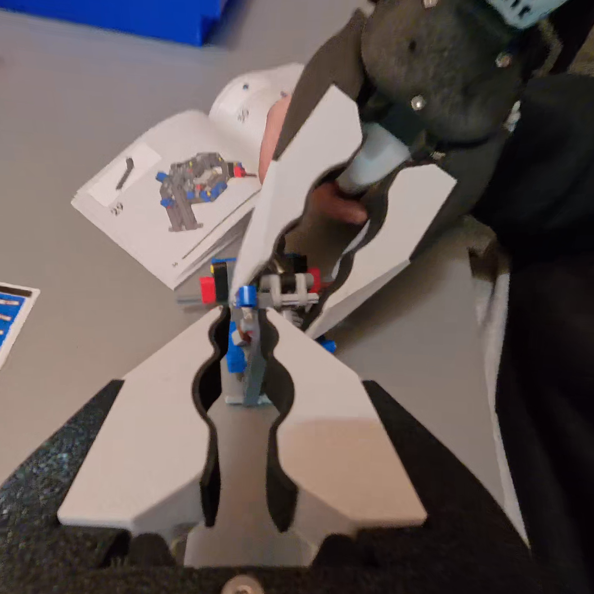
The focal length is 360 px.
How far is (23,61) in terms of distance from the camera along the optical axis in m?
0.321

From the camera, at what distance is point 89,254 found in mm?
225

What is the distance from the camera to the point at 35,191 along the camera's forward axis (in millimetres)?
245

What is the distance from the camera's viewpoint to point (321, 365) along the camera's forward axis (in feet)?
0.335

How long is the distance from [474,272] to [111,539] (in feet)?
1.085

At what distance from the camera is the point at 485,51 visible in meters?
0.187

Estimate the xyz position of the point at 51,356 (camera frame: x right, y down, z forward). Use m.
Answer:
(-0.138, 0.034, 0.183)

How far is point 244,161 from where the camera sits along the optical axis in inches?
11.01

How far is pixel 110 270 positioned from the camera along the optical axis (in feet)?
0.729

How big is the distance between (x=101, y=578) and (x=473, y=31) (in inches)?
9.06

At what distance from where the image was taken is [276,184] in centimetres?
16.7

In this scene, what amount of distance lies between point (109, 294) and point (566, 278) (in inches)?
12.37

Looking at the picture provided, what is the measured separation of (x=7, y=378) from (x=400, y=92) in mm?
236

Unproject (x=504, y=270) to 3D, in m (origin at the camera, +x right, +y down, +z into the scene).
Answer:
(0.167, -0.016, 0.335)

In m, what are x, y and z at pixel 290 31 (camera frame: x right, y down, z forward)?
(-0.014, -0.268, 0.425)

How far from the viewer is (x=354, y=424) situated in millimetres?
82
